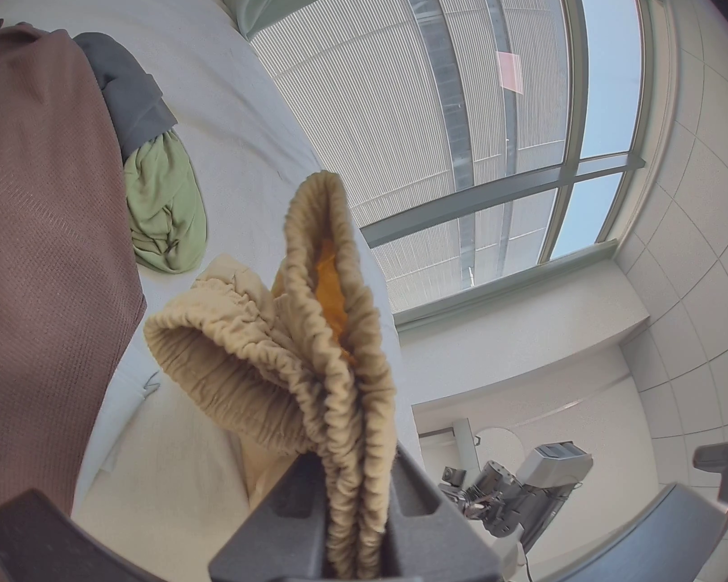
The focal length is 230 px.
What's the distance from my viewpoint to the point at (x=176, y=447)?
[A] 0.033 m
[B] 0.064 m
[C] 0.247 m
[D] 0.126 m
[D]

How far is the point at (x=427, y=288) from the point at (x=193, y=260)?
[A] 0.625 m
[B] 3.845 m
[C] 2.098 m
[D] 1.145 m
[C]

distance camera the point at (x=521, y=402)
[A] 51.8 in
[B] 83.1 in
[B]

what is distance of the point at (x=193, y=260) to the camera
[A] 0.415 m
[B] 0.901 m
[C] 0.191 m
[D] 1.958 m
[C]

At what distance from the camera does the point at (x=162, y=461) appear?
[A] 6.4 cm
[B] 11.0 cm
[B]

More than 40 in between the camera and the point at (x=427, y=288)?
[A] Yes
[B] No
[A]

